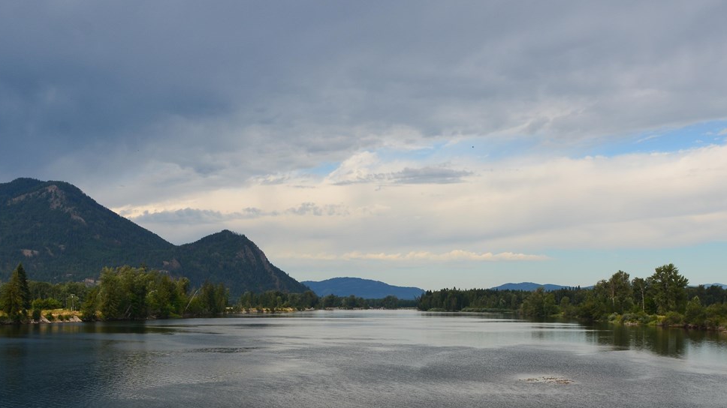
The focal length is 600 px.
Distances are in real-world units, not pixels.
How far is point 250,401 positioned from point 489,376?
28.6 m

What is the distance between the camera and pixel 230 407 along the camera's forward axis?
43679mm

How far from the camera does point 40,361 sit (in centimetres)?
7018

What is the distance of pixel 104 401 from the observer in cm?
4515

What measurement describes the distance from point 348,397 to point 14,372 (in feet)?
121

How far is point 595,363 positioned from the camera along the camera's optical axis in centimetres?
7787

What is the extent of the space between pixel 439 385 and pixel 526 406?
12.6 metres

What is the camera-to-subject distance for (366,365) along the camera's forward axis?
73535 millimetres

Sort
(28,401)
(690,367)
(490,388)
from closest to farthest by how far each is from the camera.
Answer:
1. (28,401)
2. (490,388)
3. (690,367)

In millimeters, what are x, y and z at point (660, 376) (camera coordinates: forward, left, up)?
(65845, -31804, -18897)

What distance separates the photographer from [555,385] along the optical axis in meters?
57.4

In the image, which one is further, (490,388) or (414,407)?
(490,388)

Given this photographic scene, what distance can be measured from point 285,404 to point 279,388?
26.3 feet

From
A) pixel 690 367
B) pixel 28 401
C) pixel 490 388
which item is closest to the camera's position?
pixel 28 401

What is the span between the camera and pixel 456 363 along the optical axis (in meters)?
76.7

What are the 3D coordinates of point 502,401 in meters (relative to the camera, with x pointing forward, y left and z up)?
(48.15, -11.04, -16.05)

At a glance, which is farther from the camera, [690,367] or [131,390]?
[690,367]

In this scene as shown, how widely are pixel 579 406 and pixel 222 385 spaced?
3094 cm

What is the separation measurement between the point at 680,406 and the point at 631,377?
57.4 ft

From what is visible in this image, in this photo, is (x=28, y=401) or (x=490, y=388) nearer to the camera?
(x=28, y=401)

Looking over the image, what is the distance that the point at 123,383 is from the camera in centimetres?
5426

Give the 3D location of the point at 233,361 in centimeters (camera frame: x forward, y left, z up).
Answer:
(7438, 1662, -2028)

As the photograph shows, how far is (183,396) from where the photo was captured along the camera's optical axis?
4826 cm
